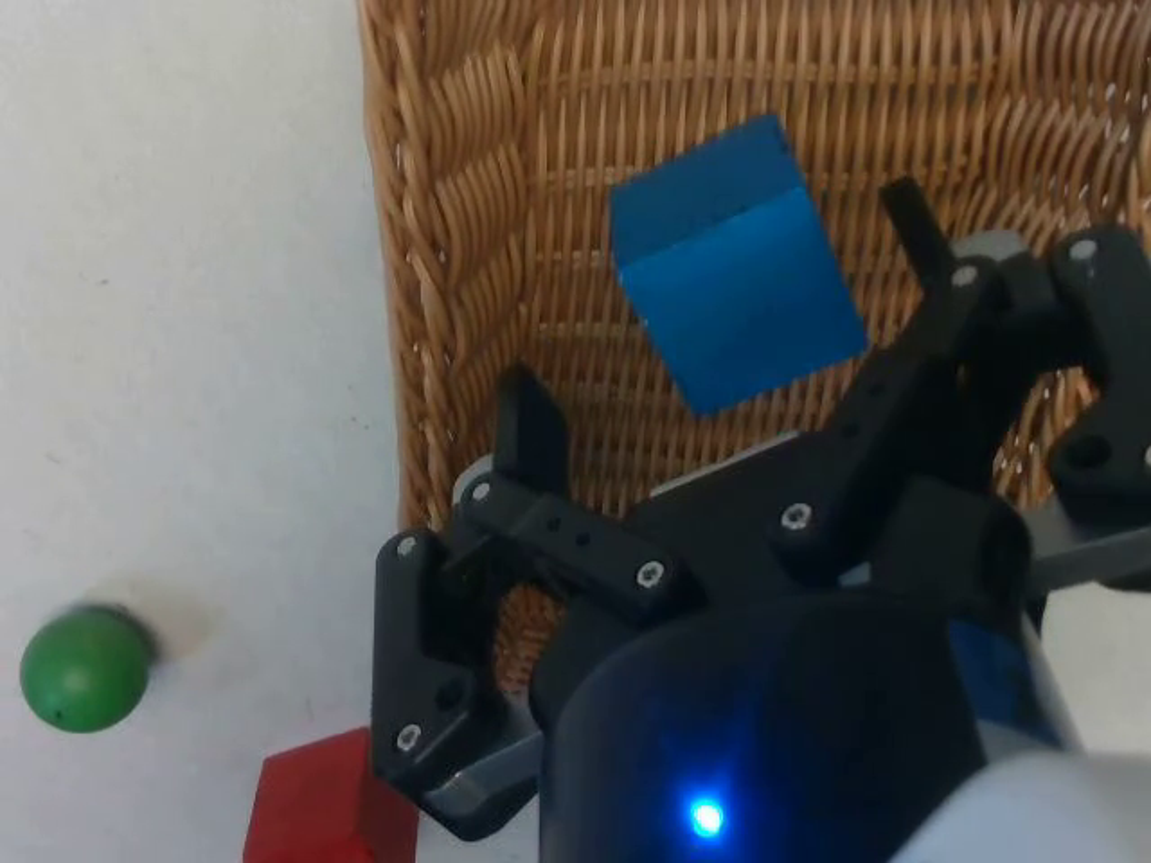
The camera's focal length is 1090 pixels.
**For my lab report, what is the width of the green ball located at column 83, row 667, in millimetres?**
Just about 43 mm.

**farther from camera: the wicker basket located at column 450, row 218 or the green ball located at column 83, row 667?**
The green ball.

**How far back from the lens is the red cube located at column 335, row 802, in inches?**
Depth: 16.9 in.

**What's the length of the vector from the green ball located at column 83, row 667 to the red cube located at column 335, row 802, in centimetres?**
That's roughly 10.9 cm.

